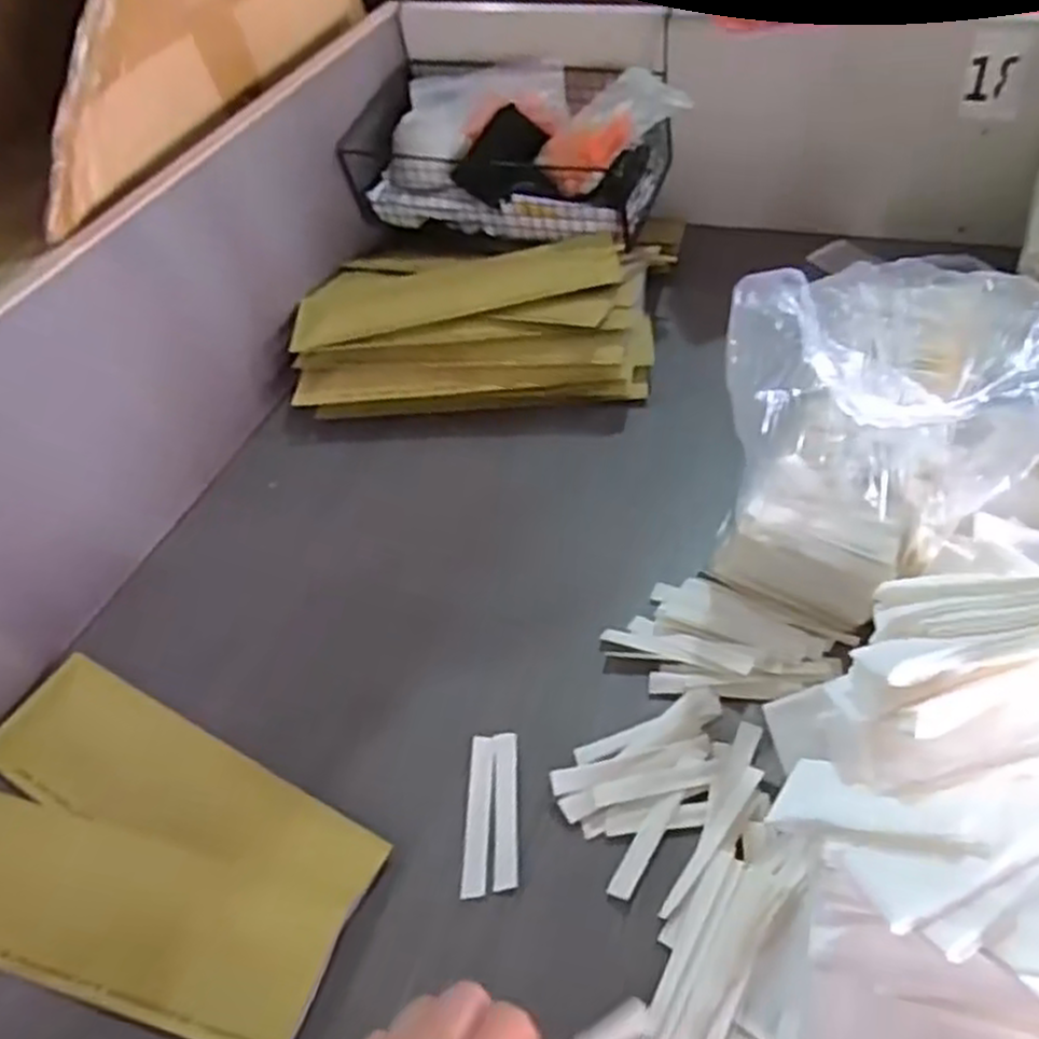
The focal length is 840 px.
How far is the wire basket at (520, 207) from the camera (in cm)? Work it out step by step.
Edges: (336, 149), (672, 157)
Real size: about 31.3 cm
Apparent size = sqrt((672 - 336)^2 + (157 - 149)^2) = 336 px
Distance = focal length * real size / apparent size = 840 * 31.3 / 336 = 78.2 cm
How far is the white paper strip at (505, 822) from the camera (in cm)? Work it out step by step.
Edges: (505, 733), (505, 891)
Real size: about 9.0 cm
Apparent size = 891 - 733 = 158 px
Distance = focal length * real size / apparent size = 840 * 9.0 / 158 = 47.8 cm
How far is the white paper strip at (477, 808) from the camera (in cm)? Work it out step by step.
Edges: (483, 736), (473, 899)
Real size: about 9.3 cm
Apparent size = sqrt((483 - 473)^2 + (899 - 736)^2) = 163 px
Distance = focal length * real size / apparent size = 840 * 9.3 / 163 = 47.9 cm
